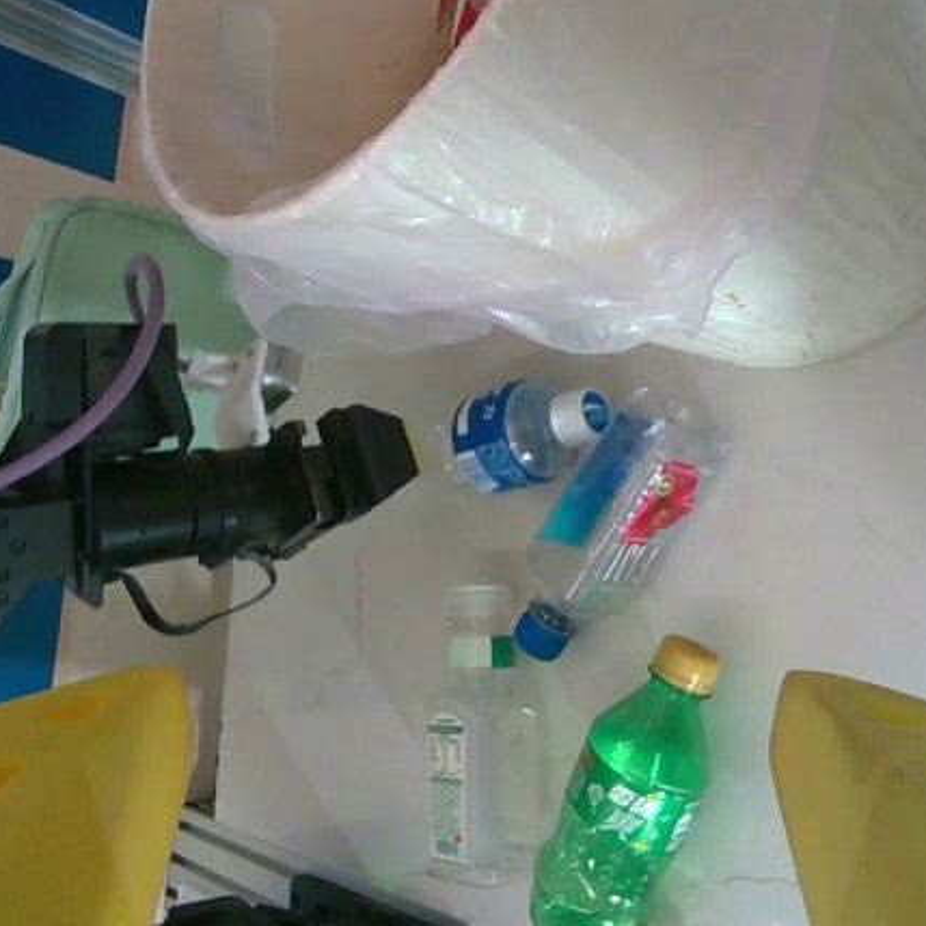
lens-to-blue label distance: 50.3 cm.
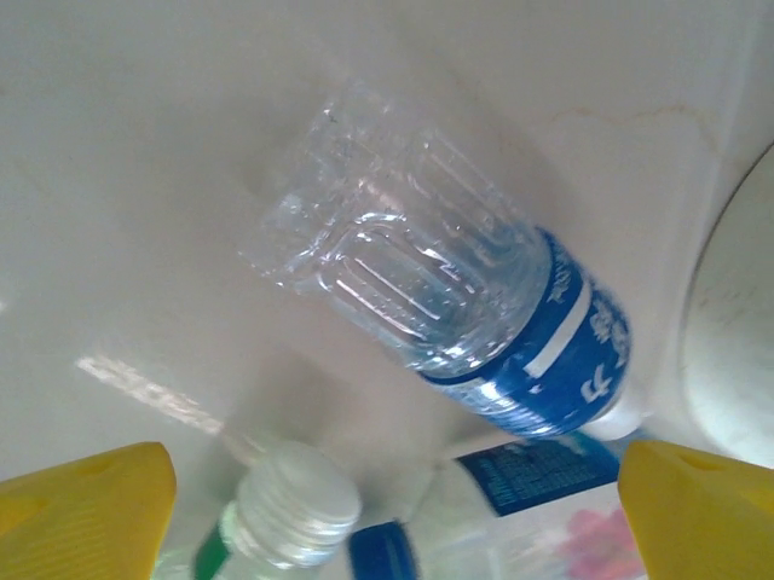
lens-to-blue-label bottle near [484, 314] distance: 14.6 cm.
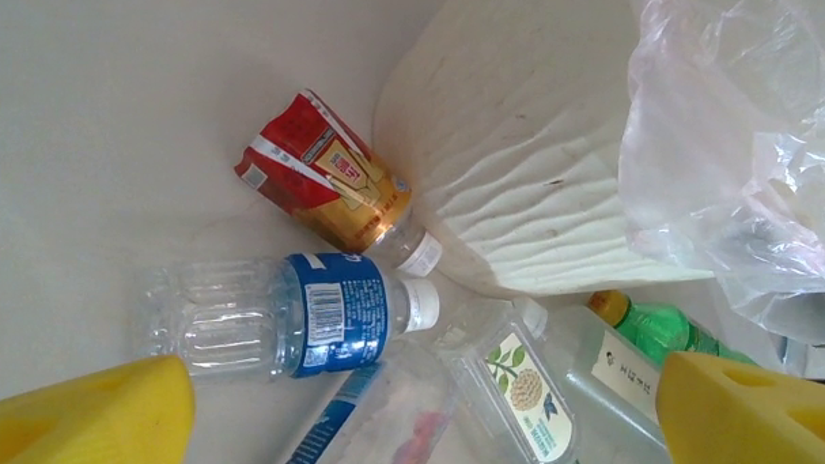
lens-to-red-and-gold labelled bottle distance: 29.5 cm.
